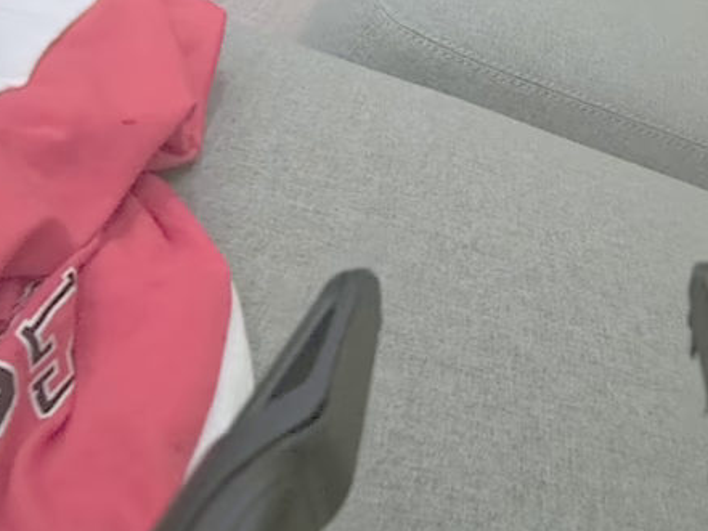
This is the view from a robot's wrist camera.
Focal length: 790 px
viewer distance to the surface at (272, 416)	8.4 cm
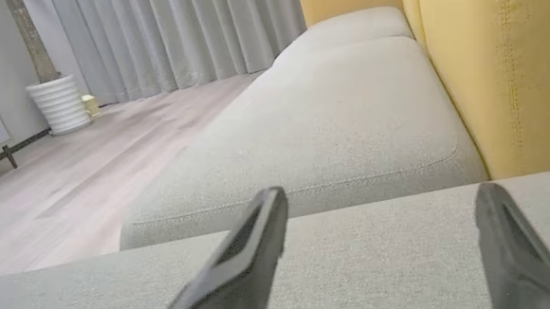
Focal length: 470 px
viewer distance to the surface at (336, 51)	149.8 cm
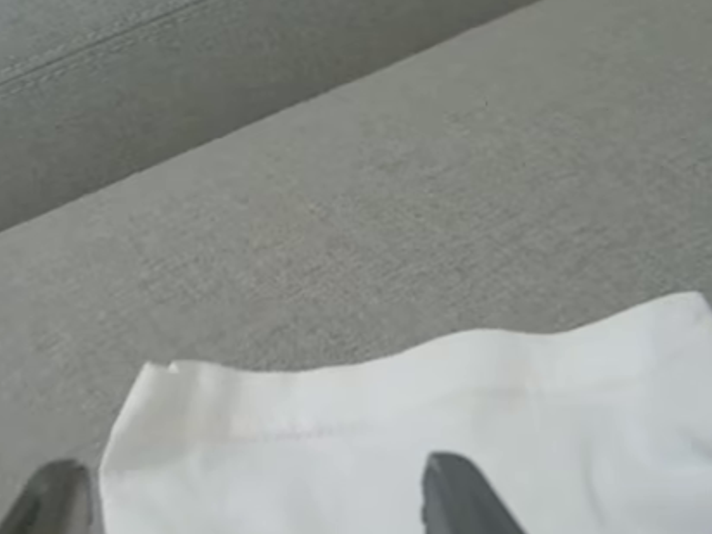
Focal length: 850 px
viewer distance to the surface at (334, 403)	18.2 cm
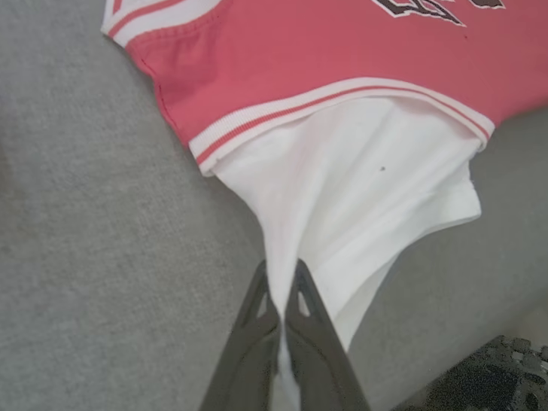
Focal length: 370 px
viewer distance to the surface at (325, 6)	21.9 cm
